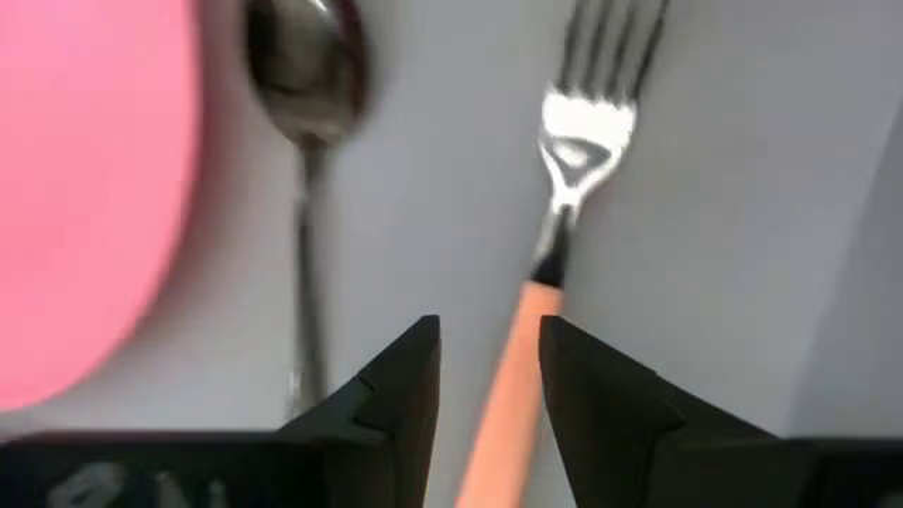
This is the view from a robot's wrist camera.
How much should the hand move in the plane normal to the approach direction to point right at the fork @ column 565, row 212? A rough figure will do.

Right: 21 mm; up: 22 mm

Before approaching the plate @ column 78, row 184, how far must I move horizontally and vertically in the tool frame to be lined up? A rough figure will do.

Left: 142 mm; up: 23 mm

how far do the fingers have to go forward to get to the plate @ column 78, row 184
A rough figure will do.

63 mm

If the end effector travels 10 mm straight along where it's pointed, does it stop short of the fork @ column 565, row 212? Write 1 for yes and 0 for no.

1

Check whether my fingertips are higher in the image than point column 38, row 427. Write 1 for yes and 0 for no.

1

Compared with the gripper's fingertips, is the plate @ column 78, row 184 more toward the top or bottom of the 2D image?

Top

